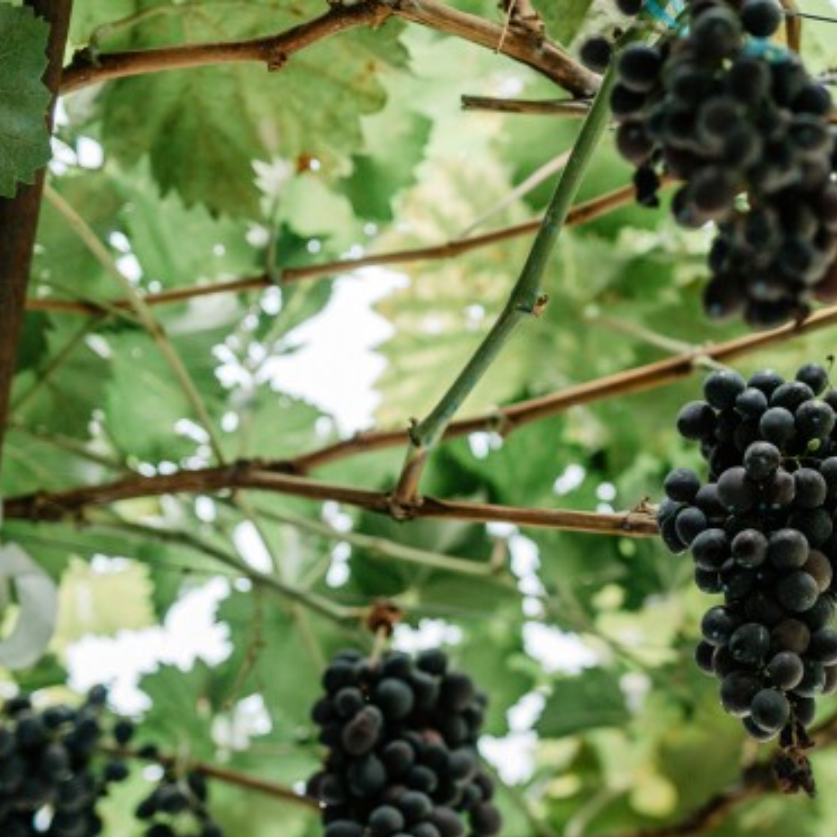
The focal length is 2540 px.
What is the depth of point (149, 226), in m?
1.365
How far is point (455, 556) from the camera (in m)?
1.418
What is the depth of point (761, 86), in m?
0.823
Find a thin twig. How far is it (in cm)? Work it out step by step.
Pixel: (516, 300)
Edges: (403, 498), (637, 30)
Size in pixels = √((637 - 403)² + (498 - 30)²) = 523 px
True size ≈ 19.8 cm
Depth = focal length × true size / size in pixels = 2540 × 19.8 / 523 = 96.2 cm
